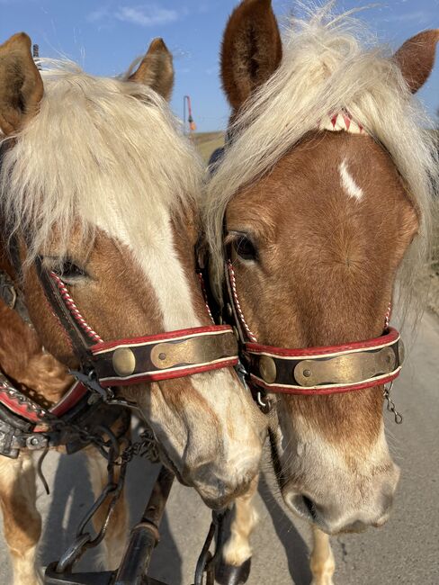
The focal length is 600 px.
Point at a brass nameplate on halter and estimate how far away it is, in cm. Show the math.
Location: (345, 368)
Edge pixels: (294, 376), (396, 360)
Apparent size = sqrt((396 - 294)^2 + (376 - 360)^2) = 103 px
Real size ≈ 13.5 cm
Depth = focal length * real size / apparent size = 600 * 13.5 / 103 = 78.6 cm
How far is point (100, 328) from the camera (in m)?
0.858
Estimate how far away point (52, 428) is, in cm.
107.1
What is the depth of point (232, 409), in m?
0.809
